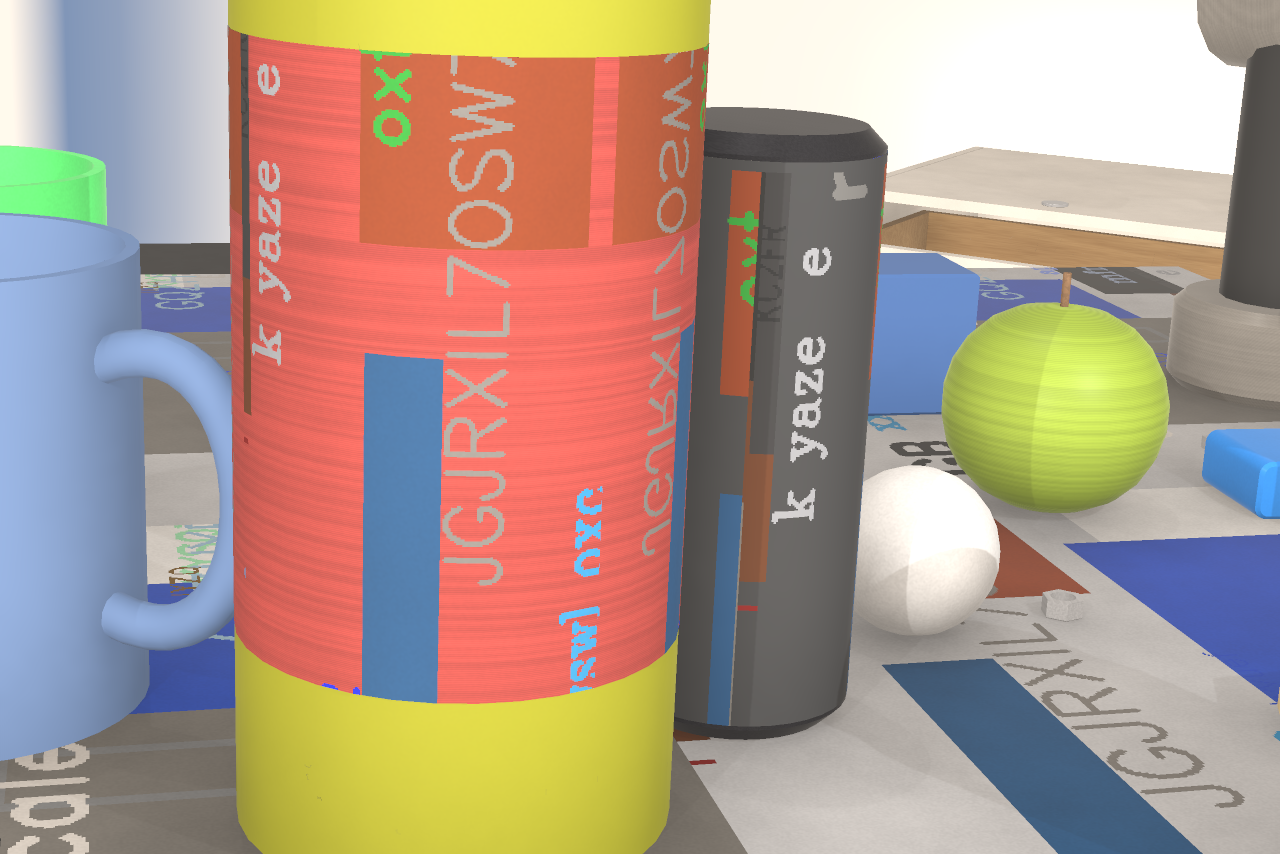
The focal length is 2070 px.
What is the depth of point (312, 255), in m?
0.355
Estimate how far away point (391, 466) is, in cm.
35.9
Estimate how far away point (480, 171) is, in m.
0.345
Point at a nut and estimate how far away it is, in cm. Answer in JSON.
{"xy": [1062, 605], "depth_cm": 53.7}
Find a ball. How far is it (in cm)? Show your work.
Location: (923, 551)
Edge pixels: (922, 634), (935, 468)
Size in the image = sqrt((935 - 922)^2 + (634 - 468)^2) = 167 px
Actual size ≈ 4.1 cm
Depth = focal length * actual size / size in the image = 2070 * 4.1 / 167 = 50.8 cm
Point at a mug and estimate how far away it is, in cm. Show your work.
Location: (88, 483)
Edge pixels: (116, 722), (117, 229)
Size in the image = sqrt((117 - 116)^2 + (722 - 229)^2) = 493 px
Actual size ≈ 10.9 cm
Depth = focal length * actual size / size in the image = 2070 * 10.9 / 493 = 45.8 cm
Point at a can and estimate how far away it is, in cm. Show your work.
Location: (777, 418)
Edge pixels: (764, 738), (797, 110)
Size in the image = sqrt((797 - 764)^2 + (738 - 110)^2) = 629 px
Actual size ≈ 13.7 cm
Depth = focal length * actual size / size in the image = 2070 * 13.7 / 629 = 45.1 cm
